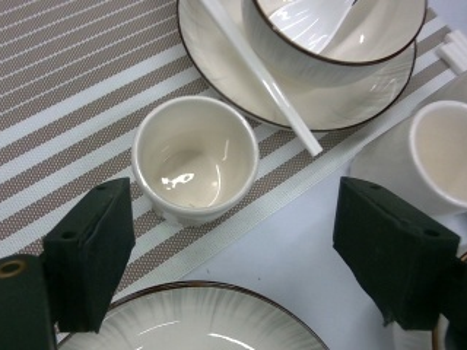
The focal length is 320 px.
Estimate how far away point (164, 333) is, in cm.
18.1
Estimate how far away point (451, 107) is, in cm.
18.2
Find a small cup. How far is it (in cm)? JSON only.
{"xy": [194, 158], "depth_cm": 22.6}
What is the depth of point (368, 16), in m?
0.231
